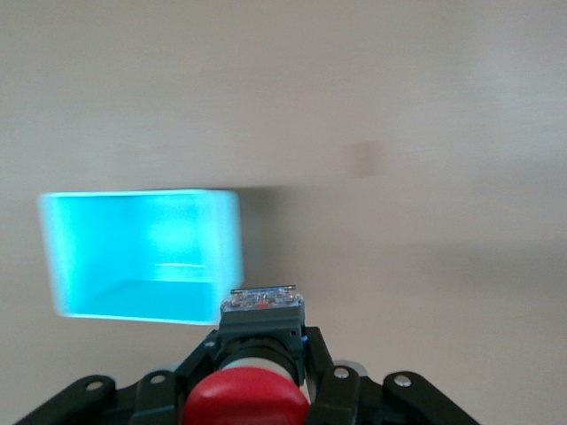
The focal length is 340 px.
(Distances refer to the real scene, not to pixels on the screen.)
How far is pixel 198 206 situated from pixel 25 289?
23.9 centimetres

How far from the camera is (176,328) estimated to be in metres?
0.355

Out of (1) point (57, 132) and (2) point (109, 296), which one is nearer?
(2) point (109, 296)

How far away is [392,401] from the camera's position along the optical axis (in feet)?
0.331

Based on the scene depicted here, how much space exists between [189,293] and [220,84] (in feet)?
0.626

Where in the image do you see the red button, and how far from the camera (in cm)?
(249, 400), 10.0 cm

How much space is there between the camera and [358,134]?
28.9cm

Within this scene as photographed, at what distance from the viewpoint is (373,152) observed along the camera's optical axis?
0.289 m

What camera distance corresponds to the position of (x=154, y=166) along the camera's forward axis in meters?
0.329

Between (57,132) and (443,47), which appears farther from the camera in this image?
(57,132)

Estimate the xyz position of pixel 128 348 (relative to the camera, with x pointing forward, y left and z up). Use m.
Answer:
(0.372, 0.173, -0.144)

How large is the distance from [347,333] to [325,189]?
137 millimetres

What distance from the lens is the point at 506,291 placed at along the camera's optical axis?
0.288 meters

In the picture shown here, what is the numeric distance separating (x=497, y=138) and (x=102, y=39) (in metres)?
0.358

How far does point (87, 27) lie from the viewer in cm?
31.8

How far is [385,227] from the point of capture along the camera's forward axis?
0.298m

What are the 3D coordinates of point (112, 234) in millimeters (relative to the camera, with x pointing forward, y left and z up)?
(330, 168, -17)
